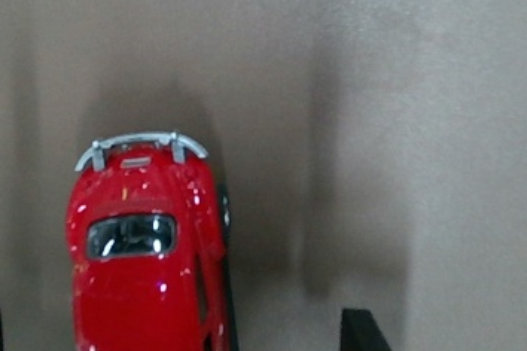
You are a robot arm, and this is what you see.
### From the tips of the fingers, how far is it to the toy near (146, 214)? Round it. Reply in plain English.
Close to 0.04 metres.

